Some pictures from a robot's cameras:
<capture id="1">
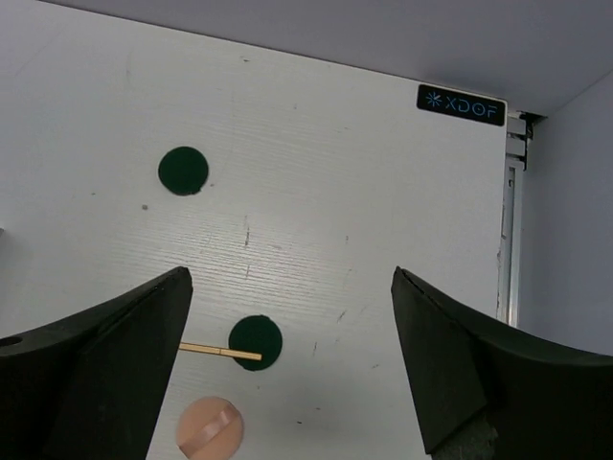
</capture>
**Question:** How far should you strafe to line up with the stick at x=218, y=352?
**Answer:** left by 3.1 in

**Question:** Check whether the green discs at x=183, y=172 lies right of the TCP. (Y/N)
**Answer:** N

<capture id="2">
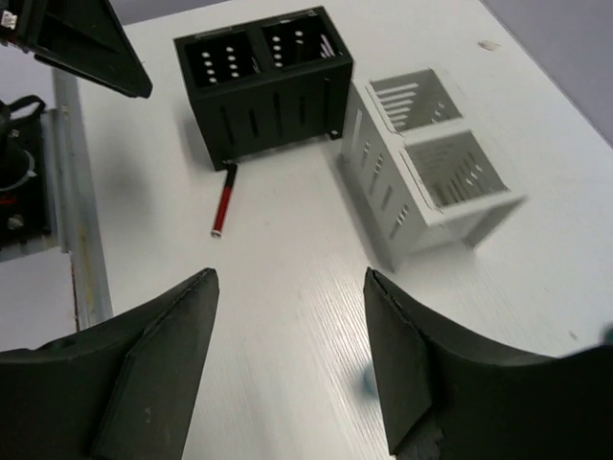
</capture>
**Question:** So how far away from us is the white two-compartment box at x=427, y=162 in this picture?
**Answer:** about 16.1 in

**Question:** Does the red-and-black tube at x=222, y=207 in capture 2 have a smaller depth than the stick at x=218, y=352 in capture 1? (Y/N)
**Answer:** N

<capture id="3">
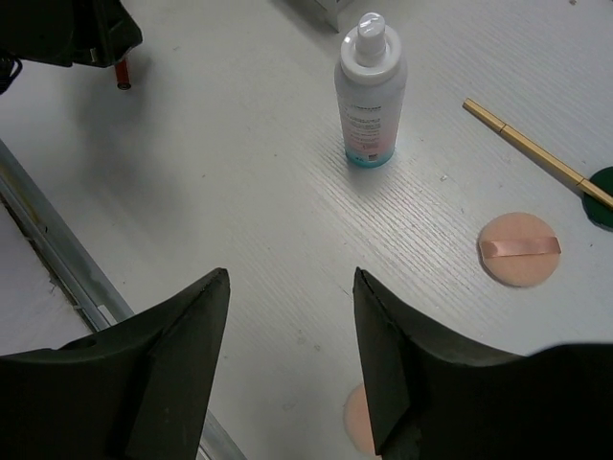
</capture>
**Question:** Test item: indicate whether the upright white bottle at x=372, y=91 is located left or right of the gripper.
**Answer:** right

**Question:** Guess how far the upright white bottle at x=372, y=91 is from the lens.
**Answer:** about 8.5 in

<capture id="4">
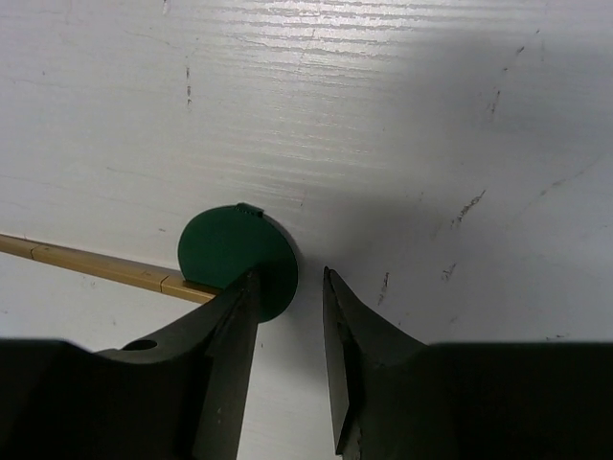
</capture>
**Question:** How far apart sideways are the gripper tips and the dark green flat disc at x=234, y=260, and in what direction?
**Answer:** left by 0.9 in

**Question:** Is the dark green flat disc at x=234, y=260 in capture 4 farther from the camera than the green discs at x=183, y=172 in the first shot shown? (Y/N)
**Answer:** N

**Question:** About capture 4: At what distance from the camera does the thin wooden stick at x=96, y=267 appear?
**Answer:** about 7.0 in

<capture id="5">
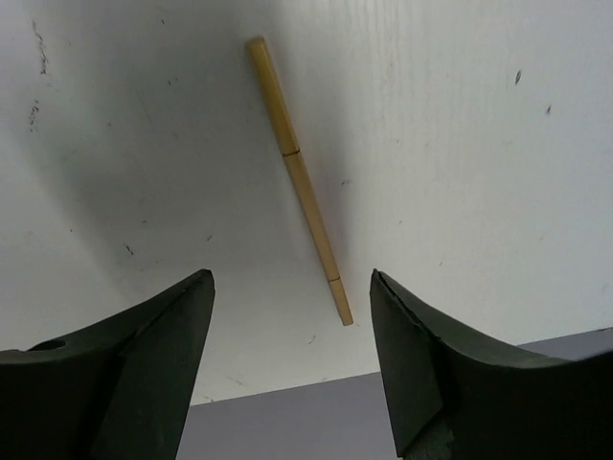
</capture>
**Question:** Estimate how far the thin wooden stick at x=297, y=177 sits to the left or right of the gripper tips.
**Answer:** right by 0.1 in

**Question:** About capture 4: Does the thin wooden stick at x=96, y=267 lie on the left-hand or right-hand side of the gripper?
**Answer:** left

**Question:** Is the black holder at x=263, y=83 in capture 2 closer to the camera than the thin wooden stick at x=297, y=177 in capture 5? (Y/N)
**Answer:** N

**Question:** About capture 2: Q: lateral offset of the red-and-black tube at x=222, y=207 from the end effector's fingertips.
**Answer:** left by 4.1 in

